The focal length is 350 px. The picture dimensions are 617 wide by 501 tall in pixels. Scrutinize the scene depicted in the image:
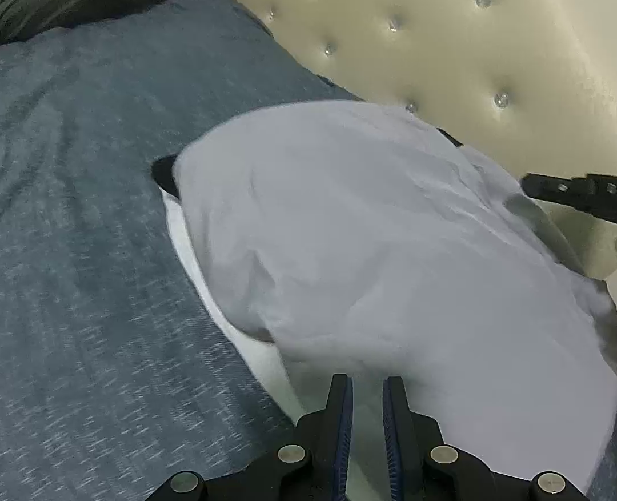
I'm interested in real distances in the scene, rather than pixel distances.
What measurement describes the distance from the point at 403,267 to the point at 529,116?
0.330 metres

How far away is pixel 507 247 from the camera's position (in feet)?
0.708

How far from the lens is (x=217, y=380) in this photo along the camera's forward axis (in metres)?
0.233

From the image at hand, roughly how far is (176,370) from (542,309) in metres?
0.254

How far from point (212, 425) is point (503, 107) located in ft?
1.529

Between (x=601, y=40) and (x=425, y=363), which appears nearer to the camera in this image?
(x=425, y=363)

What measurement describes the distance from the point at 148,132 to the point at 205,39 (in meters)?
0.324

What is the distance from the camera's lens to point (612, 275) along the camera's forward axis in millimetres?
331

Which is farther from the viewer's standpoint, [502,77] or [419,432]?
[502,77]

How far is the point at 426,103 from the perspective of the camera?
46.1cm

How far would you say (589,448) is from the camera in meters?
0.126

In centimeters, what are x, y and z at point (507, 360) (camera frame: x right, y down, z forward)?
(10.2, 5.6, 15.5)

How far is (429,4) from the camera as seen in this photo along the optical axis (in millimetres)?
396

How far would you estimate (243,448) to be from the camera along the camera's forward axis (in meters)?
0.206

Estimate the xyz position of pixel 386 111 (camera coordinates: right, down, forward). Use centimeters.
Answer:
(6.1, -11.8, 27.5)

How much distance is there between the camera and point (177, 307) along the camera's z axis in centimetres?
26.3

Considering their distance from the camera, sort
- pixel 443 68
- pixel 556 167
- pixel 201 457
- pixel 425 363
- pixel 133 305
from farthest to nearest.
pixel 443 68, pixel 556 167, pixel 133 305, pixel 201 457, pixel 425 363

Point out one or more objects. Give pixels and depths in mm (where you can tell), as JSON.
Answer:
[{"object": "cream tufted headboard", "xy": [449, 17], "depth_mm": 384}, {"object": "blue bed cover", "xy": [51, 245]}, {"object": "pale grey garment", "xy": [392, 245], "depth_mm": 193}]
